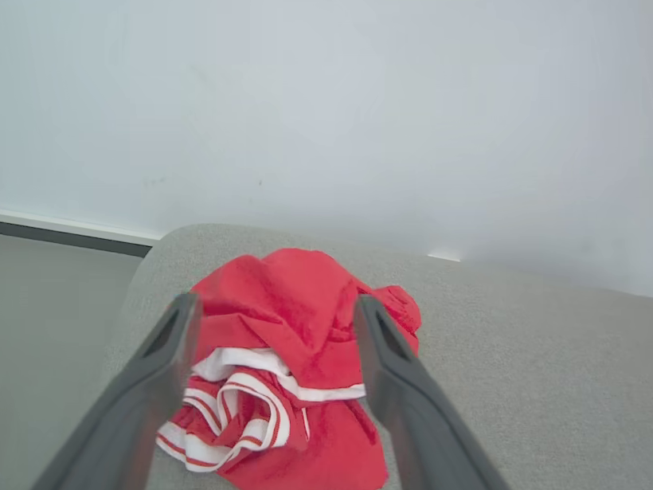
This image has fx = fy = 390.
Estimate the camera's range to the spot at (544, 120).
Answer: approximately 572 mm
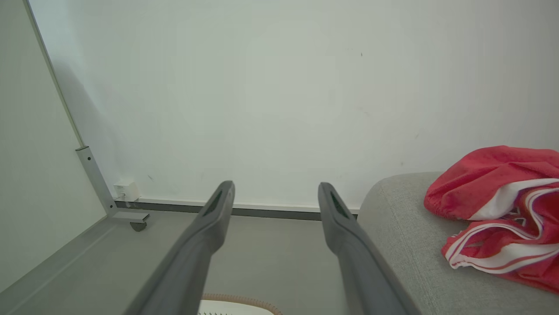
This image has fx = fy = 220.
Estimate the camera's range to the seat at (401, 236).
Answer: approximately 333 mm
